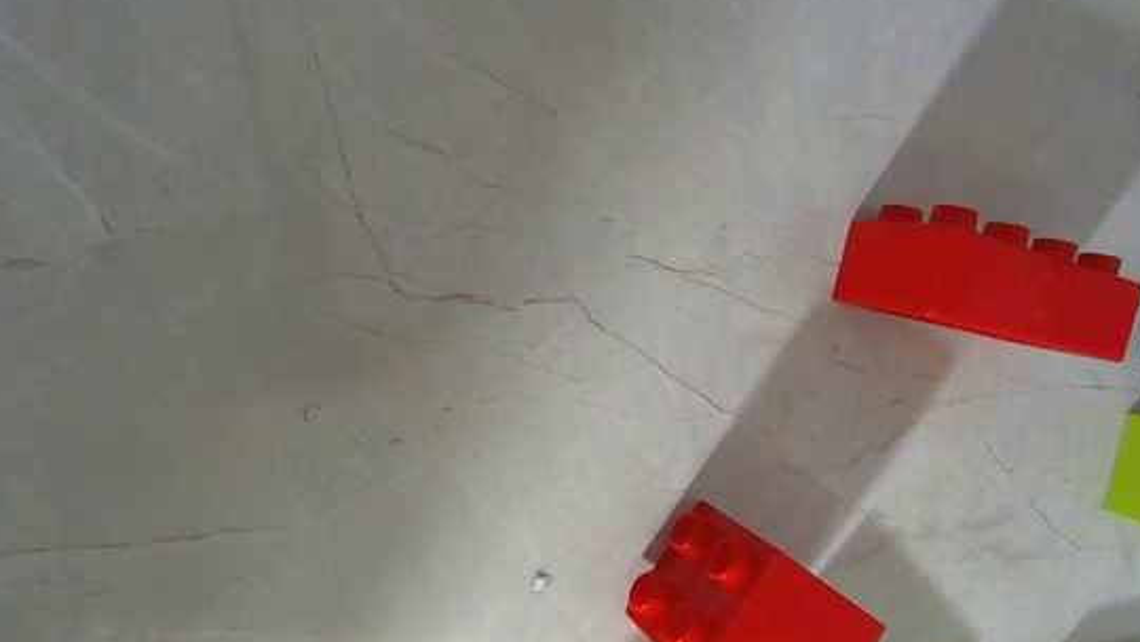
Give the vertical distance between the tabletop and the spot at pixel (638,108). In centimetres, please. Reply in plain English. It's 0.0 cm up.
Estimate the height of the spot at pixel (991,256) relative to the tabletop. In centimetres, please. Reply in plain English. It's 3.1 cm up.
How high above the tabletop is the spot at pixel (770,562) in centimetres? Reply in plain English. It's 3.1 cm up.
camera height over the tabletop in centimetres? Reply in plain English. The camera is at 15.8 cm.
